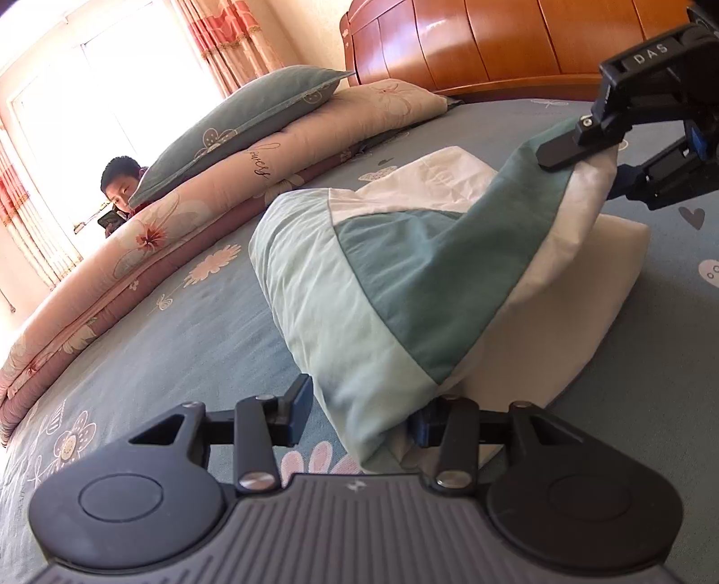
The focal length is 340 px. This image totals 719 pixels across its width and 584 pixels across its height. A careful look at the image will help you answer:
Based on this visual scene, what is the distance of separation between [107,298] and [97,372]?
0.951ft

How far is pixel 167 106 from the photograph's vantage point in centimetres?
180.7

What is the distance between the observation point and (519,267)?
110mm

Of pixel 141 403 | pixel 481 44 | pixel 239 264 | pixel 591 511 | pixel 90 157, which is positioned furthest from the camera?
pixel 90 157

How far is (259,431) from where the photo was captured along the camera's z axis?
7.9 cm

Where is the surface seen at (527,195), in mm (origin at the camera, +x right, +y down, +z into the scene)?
(75, -48, 129)

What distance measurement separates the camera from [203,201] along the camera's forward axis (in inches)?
28.87

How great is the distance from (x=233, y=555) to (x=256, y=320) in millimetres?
373

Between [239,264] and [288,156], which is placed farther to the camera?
[288,156]

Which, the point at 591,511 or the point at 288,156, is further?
the point at 288,156

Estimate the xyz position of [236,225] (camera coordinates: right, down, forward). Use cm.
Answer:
(-31.0, -20.3, 81.3)

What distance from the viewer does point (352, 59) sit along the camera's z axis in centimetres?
130.3

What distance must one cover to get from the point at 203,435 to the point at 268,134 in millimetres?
920

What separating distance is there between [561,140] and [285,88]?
0.86 metres

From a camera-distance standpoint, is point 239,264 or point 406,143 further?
point 406,143

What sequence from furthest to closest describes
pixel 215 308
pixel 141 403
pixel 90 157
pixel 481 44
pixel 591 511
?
pixel 90 157 > pixel 481 44 > pixel 215 308 > pixel 141 403 > pixel 591 511

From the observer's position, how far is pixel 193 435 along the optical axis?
7.1 cm

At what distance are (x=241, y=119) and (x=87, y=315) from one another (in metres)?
0.69

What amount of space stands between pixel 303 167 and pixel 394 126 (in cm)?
28.4

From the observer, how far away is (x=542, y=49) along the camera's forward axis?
54.9 cm

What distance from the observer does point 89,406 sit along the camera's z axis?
1.425 feet

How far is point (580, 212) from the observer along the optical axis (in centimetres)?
12.3

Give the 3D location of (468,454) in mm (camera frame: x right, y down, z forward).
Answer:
(25, 34, 68)
